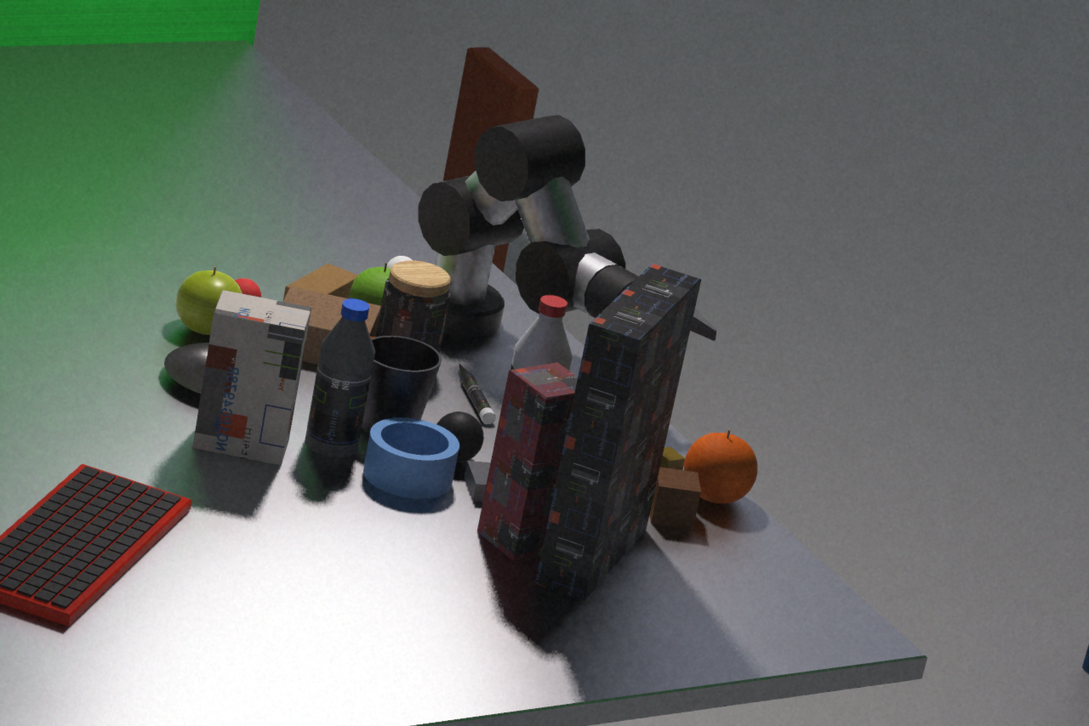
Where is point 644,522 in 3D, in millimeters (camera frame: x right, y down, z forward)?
(110, 175, 3996)

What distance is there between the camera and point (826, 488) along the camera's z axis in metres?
5.983

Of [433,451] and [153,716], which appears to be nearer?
[153,716]

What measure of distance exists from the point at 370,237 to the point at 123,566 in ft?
3.245

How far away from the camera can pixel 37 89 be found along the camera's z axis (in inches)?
190.72

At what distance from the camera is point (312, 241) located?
14.956 ft

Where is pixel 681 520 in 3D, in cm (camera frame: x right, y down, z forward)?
(15.2, 17.5, 403.3)

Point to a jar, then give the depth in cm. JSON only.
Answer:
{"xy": [415, 303], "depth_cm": 420.2}

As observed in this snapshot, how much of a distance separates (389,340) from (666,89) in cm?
348.2

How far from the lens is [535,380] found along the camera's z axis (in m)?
3.846

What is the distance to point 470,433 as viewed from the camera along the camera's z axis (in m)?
4.052

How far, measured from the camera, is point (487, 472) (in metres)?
4.025

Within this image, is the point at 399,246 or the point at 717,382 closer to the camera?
the point at 399,246

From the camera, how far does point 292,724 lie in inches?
138.34

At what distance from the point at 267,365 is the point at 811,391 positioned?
8.166 ft

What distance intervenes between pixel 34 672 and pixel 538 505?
2.051ft

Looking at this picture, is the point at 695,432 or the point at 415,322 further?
the point at 695,432

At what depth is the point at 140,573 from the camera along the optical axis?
372.5 cm

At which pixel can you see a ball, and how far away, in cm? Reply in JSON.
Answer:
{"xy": [464, 433], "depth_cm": 404.8}
